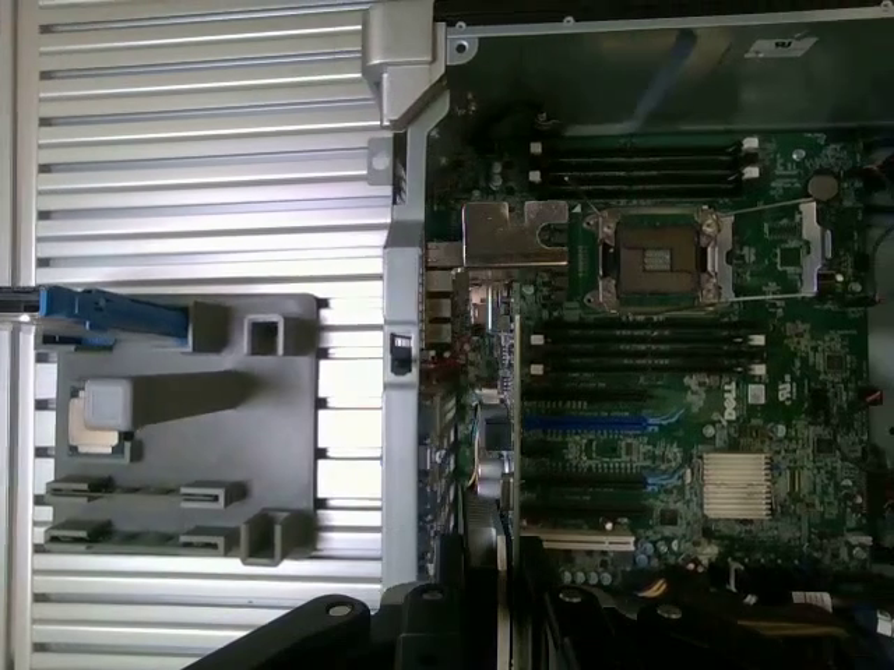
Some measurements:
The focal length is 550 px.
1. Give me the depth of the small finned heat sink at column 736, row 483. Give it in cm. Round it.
~37 cm
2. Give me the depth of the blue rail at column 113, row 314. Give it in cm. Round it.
~33 cm
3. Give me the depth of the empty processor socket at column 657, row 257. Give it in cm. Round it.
~39 cm
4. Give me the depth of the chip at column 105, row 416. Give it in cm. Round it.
~30 cm
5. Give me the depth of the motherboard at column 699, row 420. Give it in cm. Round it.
~39 cm
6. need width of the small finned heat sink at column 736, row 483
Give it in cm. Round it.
~5 cm
